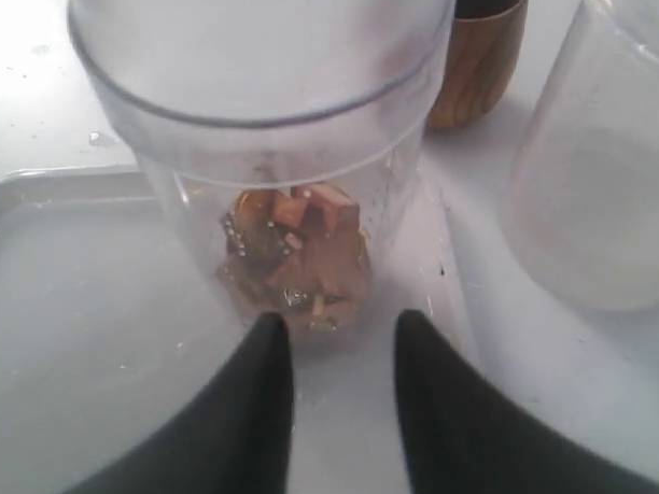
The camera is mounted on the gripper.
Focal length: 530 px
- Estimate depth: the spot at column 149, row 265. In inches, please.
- 10.1 inches
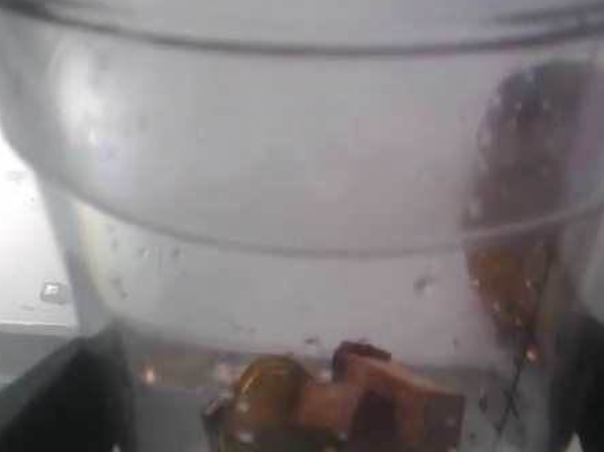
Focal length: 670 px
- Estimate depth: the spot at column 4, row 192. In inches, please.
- 12.5 inches
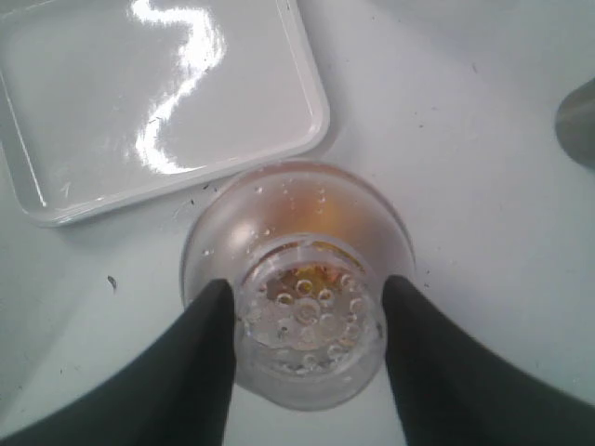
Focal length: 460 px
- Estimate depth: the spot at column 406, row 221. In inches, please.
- 13.1 inches
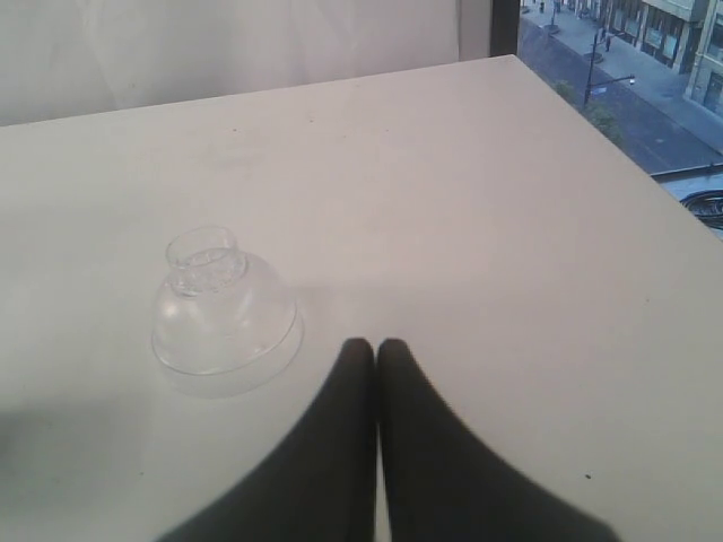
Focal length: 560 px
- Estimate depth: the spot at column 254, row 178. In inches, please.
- 21.1 inches
